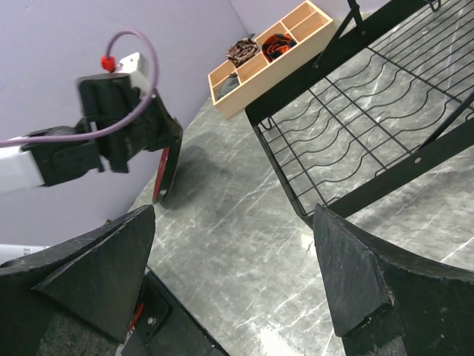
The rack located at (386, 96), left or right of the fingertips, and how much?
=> right: 23.7 cm
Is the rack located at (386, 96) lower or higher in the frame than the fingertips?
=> higher
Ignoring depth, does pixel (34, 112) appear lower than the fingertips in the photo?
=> no
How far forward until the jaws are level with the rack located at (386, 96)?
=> 32.5 cm
